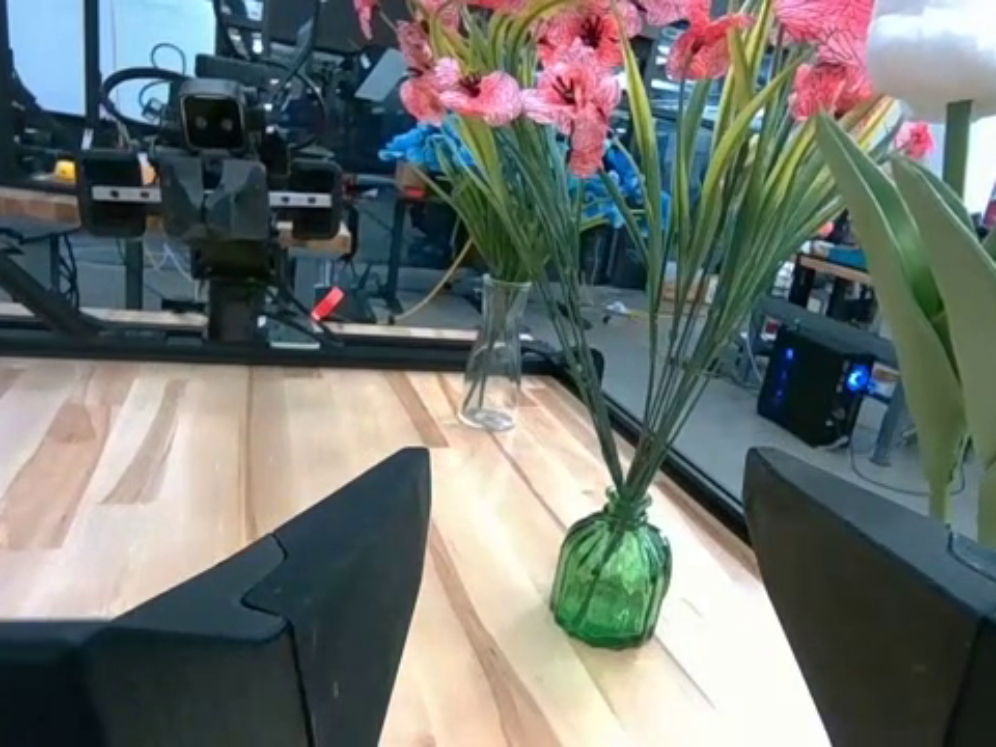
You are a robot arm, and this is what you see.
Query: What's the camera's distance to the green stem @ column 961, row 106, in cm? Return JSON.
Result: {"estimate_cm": 14.0}
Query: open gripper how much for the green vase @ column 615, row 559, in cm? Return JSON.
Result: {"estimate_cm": 6.4}
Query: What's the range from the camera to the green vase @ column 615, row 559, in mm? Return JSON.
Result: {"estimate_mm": 374}
